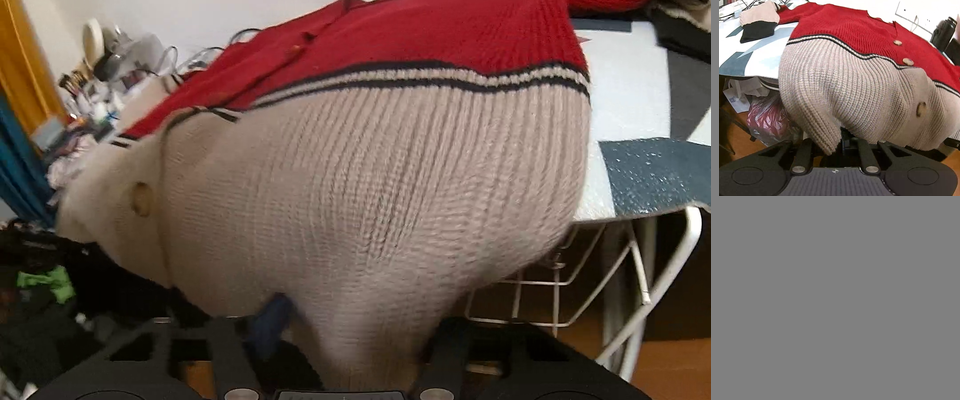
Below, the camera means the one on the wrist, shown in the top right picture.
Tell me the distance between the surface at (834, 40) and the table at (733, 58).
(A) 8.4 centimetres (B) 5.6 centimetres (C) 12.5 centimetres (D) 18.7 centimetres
(D)
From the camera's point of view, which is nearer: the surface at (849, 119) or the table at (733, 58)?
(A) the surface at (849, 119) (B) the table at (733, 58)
(A)
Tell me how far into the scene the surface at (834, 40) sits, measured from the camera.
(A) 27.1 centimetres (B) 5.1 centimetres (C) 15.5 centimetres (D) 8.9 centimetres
(C)
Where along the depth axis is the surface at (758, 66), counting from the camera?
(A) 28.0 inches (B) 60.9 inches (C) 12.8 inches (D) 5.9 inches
(D)
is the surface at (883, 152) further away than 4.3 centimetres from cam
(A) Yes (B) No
(A)
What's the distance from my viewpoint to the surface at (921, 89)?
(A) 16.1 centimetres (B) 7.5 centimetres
(A)
